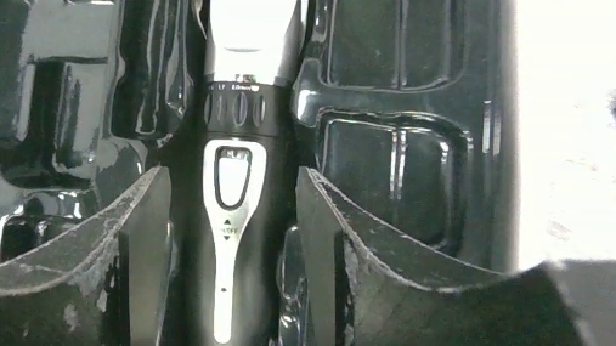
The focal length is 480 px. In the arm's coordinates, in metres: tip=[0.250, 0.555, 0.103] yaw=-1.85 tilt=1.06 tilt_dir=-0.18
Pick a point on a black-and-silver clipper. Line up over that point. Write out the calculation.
Black-and-silver clipper: at (239, 186)
Going straight down, the gripper lands at: (246, 184)
Error right in the picture ≈ -0.003 m
Error up in the picture ≈ -0.001 m
Picture right, in the arm's axes = (cos(yaw), sin(yaw)) = (cos(-1.85), sin(-1.85)) = (-0.276, -0.961)
Picture up, in the arm's axes = (-sin(yaw), cos(yaw)) = (0.961, -0.276)
Move = error right × picture right + error up × picture up = -0.003 × (-0.276, -0.961) + (-0.001) × (0.961, -0.276) = (0.000, 0.003) m
Target = tip + move = (0.250, 0.555) + (0.000, 0.003) = (0.250, 0.558) m
Length of the move = √(0.000² + 0.003²) = 0.003 m
Lined up already (within 0.02 m)? 0.003 < 0.02, so yes
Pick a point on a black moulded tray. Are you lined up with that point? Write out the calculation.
Black moulded tray: at (11, 64)
Going straight down, the gripper lands at: (246, 184)
Error right in the picture ≈ -0.132 m
Error up in the picture ≈ 0.066 m
Picture right, in the arm's axes = (cos(yaw), sin(yaw)) = (cos(-1.85), sin(-1.85)) = (-0.276, -0.961)
Picture up, in the arm's axes = (-sin(yaw), cos(yaw)) = (0.961, -0.276)
Move = error right × picture right + error up × picture up = -0.132 × (-0.276, -0.961) + 0.066 × (0.961, -0.276) = (0.100, 0.109) m
Target = tip + move = (0.250, 0.555) + (0.100, 0.109) = (0.350, 0.664) m
Length of the move = √(0.100² + 0.109²) = 0.148 m
Lined up (within 0.02 m)? 0.148 ≥ 0.02, so no
